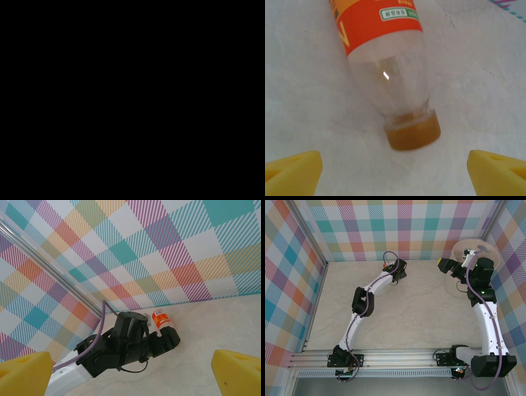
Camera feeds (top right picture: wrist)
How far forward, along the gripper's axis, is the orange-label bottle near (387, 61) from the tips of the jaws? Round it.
About 0.03 meters along the axis.
